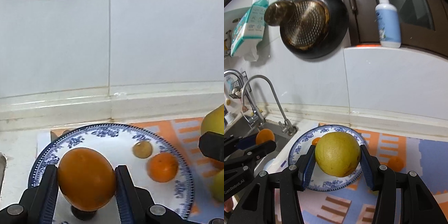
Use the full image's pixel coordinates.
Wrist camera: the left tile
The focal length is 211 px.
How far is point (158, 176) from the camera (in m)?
0.246
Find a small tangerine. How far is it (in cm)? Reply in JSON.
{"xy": [163, 166], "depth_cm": 24.6}
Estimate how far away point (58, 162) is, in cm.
28.8
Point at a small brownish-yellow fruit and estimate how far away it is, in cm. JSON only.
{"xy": [142, 149], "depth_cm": 29.1}
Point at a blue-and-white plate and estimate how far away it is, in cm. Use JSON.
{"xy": [186, 188], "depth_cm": 24.0}
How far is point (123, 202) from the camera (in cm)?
8.9
